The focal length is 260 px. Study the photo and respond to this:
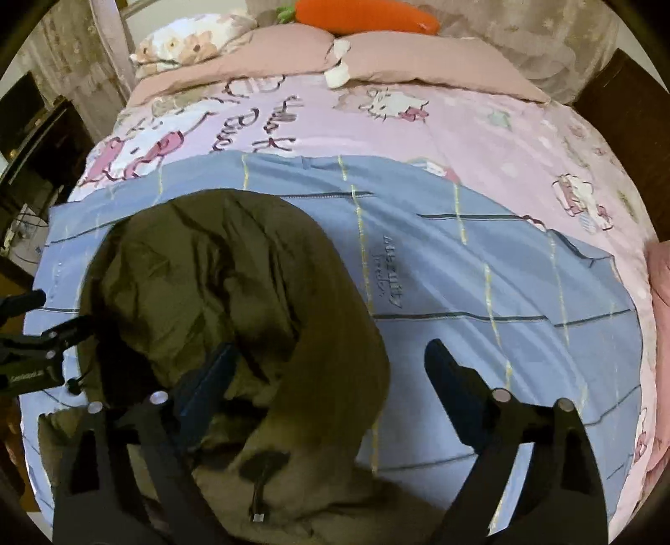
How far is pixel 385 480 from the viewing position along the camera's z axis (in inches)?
7.42

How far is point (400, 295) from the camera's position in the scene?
0.269 m

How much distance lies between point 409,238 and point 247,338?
0.216m

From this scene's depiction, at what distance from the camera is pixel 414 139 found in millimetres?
385

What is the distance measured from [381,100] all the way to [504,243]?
379mm

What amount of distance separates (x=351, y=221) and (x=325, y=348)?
0.206 meters

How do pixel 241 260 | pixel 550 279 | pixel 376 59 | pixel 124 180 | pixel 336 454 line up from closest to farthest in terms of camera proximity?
1. pixel 336 454
2. pixel 241 260
3. pixel 550 279
4. pixel 124 180
5. pixel 376 59

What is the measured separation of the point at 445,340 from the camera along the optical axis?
0.246m

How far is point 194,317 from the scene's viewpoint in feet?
0.548

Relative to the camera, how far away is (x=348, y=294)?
0.478 feet

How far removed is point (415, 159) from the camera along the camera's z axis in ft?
1.190

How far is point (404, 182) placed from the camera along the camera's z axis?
0.321 metres

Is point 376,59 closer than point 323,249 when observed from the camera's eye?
No

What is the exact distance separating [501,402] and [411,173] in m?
0.325

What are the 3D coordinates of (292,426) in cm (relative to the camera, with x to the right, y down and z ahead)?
(-2.1, 8.1, 11.9)

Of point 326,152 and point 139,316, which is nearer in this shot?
point 139,316

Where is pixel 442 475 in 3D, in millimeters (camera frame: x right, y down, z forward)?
(114, 208, 186)

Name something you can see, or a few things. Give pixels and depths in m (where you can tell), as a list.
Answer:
- orange carrot-shaped cushion [365,17]
- blue blanket [481,293]: 0.262 m
- hood [217,284]: 0.166 m
